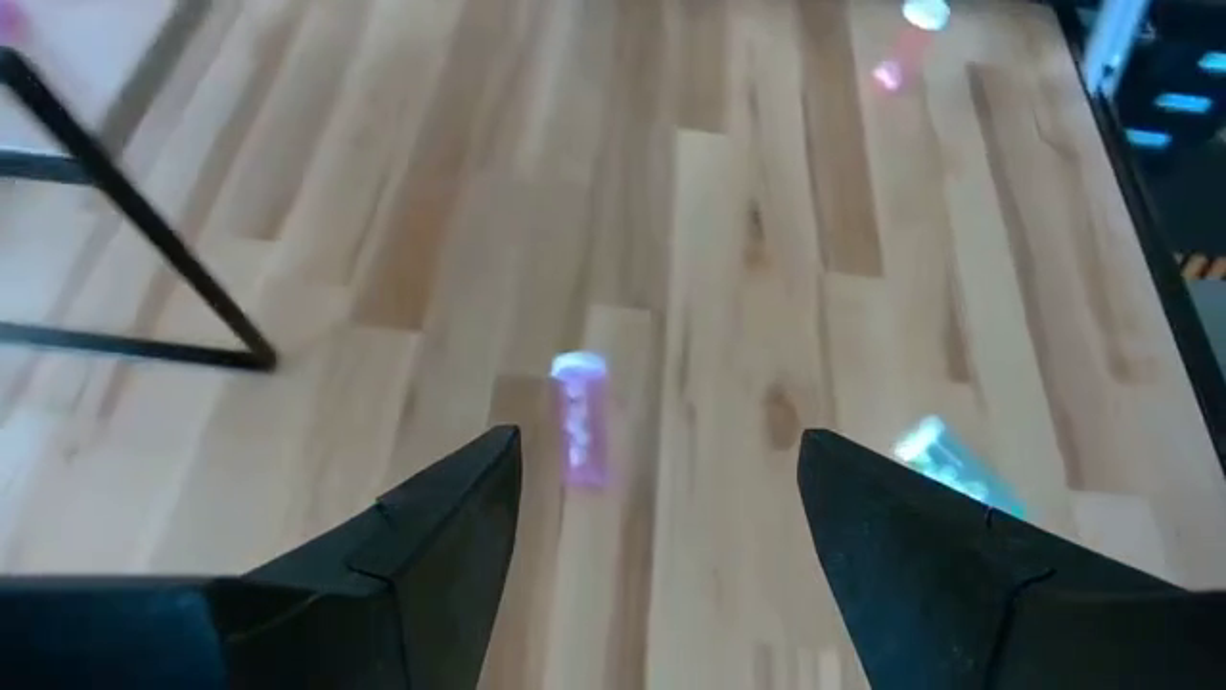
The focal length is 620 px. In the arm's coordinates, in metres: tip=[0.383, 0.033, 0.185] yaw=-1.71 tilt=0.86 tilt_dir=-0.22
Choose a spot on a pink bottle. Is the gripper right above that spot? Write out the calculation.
Pink bottle: at (581, 372)
Spot straight below the gripper: (604, 602)
Error right in the picture ≈ -0.014 m
Error up in the picture ≈ 0.110 m
Picture right, in the arm's axes = (cos(yaw), sin(yaw)) = (cos(-1.71), sin(-1.71)) = (-0.139, -0.990)
Picture up, in the arm's axes = (-sin(yaw), cos(yaw)) = (0.990, -0.139)
Move = error right × picture right + error up × picture up = -0.014 × (-0.139, -0.990) + 0.110 × (0.990, -0.139) = (0.111, -0.001) m
Target = tip + move = (0.383, 0.033) + (0.111, -0.001) = (0.494, 0.032) m
Length of the move = √(0.111² + (-0.001)²) = 0.111 m
Lined up (within 0.02 m)? 0.111 ≥ 0.02, so no
